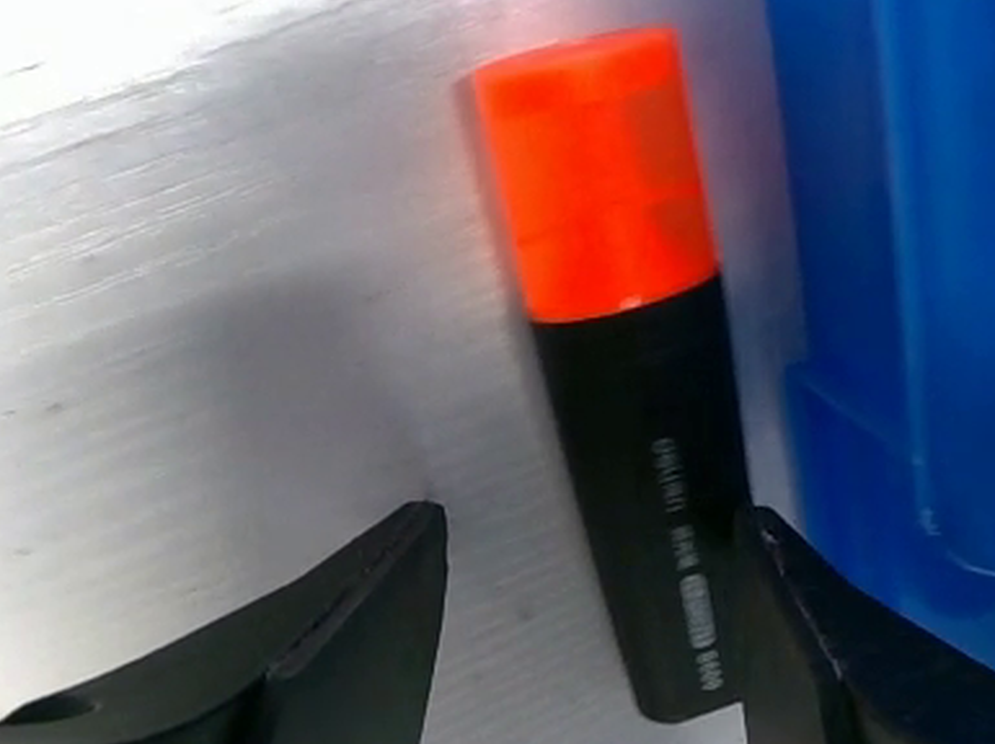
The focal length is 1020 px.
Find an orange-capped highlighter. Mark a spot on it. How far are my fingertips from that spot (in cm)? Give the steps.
Where the fingertips would meet: at (584, 524), depth ≈ 14.9 cm
Orange-capped highlighter: at (585, 122), depth ≈ 12.2 cm
Ahead = object depth − fingertip depth = 12.2 − 14.9 = -2.7 cm
Right of the fingertips ≈ 0.1 cm
Down from the fingertips ≈ -5.1 cm
Total distance = √(ahead² + right² + down²) = √((-2.7)² + 0.1² + (-5.1)²) = 5.8 cm
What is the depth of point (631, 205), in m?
0.127
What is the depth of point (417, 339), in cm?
14.1
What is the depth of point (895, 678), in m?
0.083
